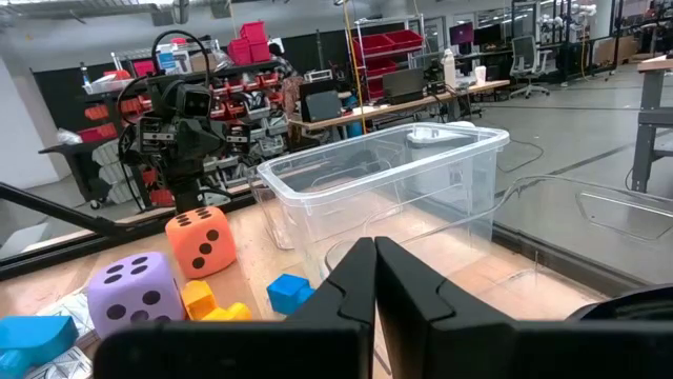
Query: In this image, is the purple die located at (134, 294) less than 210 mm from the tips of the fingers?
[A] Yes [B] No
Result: [B] No
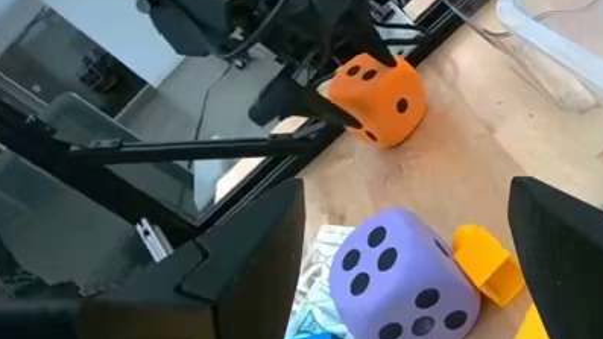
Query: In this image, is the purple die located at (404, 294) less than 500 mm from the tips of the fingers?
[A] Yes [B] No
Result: [A] Yes
